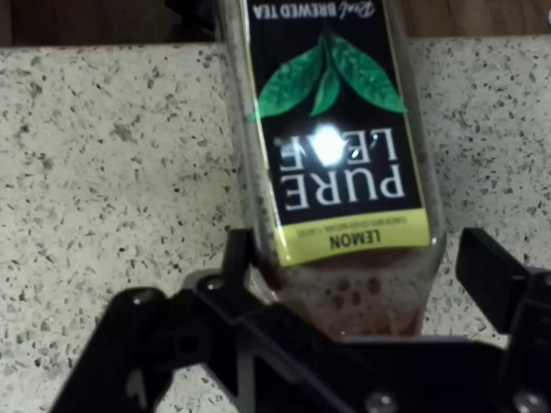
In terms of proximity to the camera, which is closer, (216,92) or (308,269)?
(308,269)

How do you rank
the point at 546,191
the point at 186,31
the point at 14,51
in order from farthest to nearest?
1. the point at 186,31
2. the point at 546,191
3. the point at 14,51

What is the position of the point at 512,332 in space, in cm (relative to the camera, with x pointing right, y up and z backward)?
(5.1, -2.7, -9.0)

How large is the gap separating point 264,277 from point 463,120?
0.143m

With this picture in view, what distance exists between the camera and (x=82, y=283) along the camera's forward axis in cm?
17.4

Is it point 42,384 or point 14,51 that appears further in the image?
point 14,51

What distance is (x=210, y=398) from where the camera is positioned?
174 millimetres

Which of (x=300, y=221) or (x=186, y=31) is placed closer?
(x=300, y=221)

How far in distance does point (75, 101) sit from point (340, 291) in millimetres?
143

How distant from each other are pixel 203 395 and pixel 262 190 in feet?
0.325

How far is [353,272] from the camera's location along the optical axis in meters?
0.124

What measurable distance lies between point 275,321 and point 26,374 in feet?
0.421

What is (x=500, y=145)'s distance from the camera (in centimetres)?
21.0

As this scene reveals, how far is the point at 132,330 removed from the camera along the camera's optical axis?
97 mm

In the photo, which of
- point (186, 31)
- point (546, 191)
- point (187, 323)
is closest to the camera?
point (187, 323)

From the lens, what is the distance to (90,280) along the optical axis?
0.175m

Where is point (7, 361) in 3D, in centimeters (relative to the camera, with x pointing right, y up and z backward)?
(-10.5, -6.1, -16.6)

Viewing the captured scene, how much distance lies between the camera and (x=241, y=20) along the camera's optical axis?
13.7cm

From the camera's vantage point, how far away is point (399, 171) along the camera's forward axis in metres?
0.130

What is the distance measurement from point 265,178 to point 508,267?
0.261ft

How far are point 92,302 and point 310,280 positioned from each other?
0.332 feet

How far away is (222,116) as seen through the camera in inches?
7.62

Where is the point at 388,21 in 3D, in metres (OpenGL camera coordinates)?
(0.038, 0.062, -0.141)
